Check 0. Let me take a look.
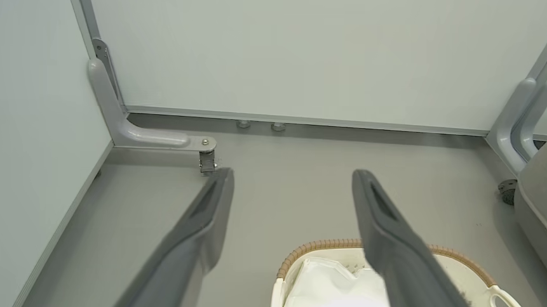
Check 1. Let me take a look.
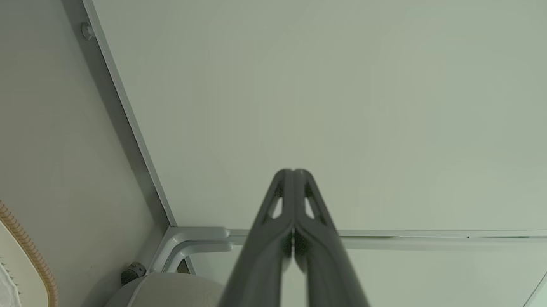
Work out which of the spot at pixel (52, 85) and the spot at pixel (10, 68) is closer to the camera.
The spot at pixel (10, 68)

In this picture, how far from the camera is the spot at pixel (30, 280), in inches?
~16.1 inches

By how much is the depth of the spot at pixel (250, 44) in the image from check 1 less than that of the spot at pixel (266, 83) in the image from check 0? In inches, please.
3.7 inches

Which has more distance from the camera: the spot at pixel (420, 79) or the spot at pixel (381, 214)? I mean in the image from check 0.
The spot at pixel (420, 79)

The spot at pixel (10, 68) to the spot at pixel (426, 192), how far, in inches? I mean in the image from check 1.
~34.8 inches

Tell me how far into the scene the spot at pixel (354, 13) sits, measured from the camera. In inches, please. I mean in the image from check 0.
~23.9 inches

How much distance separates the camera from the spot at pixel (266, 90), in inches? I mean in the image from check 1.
~26.1 inches

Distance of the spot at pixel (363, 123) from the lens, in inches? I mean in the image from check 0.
~30.8 inches

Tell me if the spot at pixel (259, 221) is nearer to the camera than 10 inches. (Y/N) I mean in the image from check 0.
N

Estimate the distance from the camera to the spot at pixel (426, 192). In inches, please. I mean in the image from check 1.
~29.6 inches

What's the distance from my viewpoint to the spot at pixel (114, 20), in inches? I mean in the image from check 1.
~24.4 inches

